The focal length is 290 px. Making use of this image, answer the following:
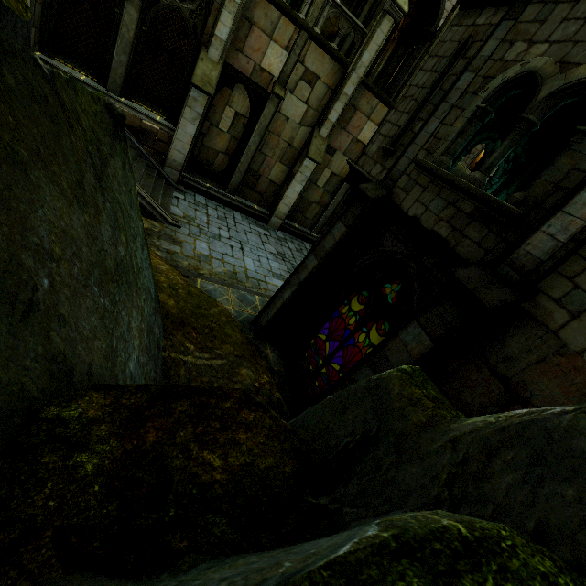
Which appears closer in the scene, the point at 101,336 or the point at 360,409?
the point at 360,409

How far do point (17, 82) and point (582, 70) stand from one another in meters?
6.45

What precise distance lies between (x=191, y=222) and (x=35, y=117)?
11.7 metres

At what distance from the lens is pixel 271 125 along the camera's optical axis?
14.9m

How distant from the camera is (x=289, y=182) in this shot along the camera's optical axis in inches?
638

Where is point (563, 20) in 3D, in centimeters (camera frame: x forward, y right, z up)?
(457, 422, 425)

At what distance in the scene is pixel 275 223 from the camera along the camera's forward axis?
17.4 metres

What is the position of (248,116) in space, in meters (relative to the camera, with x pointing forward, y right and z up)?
(14.42, -2.19, 8.68)

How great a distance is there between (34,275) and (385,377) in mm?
2194

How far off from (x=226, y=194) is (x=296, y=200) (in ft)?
12.7

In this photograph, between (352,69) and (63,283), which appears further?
(352,69)

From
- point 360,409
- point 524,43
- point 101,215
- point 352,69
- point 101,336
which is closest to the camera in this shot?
point 360,409

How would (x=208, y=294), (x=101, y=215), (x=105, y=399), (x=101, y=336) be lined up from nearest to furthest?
1. (x=105, y=399)
2. (x=101, y=336)
3. (x=101, y=215)
4. (x=208, y=294)

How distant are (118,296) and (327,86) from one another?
15.9 m

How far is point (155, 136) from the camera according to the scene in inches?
520

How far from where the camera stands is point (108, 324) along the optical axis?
2.31 meters

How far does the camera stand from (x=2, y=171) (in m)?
1.36

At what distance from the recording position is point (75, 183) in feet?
6.59

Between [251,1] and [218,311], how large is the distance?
42.0 ft

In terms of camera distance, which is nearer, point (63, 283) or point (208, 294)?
point (63, 283)

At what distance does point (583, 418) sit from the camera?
1.07m

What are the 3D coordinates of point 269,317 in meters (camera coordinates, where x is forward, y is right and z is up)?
(8.48, -0.68, -0.70)

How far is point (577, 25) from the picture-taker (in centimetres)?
437
